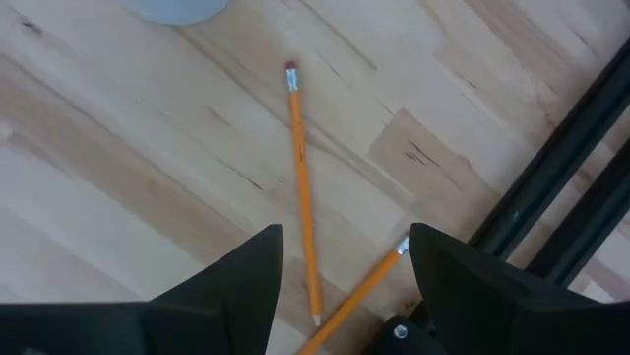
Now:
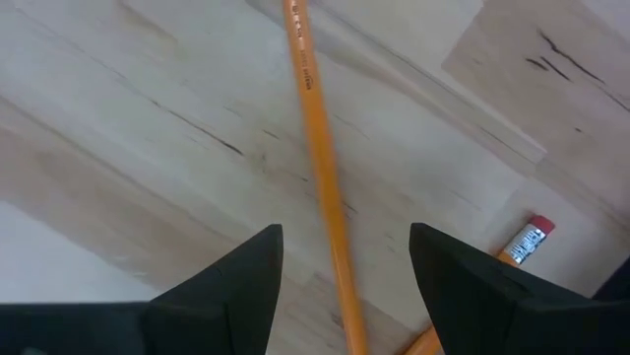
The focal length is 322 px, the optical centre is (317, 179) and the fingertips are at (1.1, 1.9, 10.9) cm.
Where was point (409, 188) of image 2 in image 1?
[348, 214]
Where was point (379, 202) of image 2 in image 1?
[331, 220]
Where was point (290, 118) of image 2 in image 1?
[290, 174]
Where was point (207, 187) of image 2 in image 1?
[241, 207]
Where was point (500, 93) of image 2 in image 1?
[393, 168]
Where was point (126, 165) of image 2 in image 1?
[198, 192]
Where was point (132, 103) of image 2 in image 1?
[207, 159]
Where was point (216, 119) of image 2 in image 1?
[252, 171]
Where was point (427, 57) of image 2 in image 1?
[359, 149]
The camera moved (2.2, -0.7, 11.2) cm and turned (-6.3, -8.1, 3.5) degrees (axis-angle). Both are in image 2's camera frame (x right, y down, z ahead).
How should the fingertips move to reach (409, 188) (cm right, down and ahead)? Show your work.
Same point in image 1: (348, 214)
Lens distortion: small, but the parallax is too slight for a reliable depth
Depth by eye ≈ 12.5 cm
Right of the camera = (x - centre x) · depth / focal length = (409 - 317) · 12.5 / 322 = 3.6 cm
Down from the camera = (y - centre y) · depth / focal length = (188 - 179) · 12.5 / 322 = 0.3 cm
From the fingertips = (right, down, depth) - fingertips = (3.6, 0.3, 12.5) - (1.1, 1.9, 10.9) = (2.5, -1.6, 1.6) cm
Is that point where the fingertips would close? no
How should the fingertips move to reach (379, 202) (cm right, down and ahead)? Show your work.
Same point in image 1: (331, 220)
Lens distortion: small
Corrected for the turn = (331, 220) rotated by (6.3, 8.1, -3.5) degrees = (378, 182)
Shift in y = 182 - 202 = -20 px
Pixels from centre = 182 - 179 = 3 px
Depth = (focal length · move down - pixels from centre · move ahead) / shift = (322 · (-0.7) - 3 · 11.2) / (-20) = (-225.4 - 33.6) / (-20) = -259 / (-20) = 12.9 cm
Right of the camera = (x - centre x) · depth / focal length = (379 - 317) · 12.9 / 322 = 2.5 cm
Down from the camera = (y - centre y) · depth / focal length = (202 - 179) · 12.9 / 322 = 0.9 cm
From the fingertips = (right, down, depth) - fingertips = (2.5, 0.9, 12.9) - (1.1, 1.9, 10.9) = (1.4, -1.0, 2.0) cm
Is that point where the fingertips would close? no
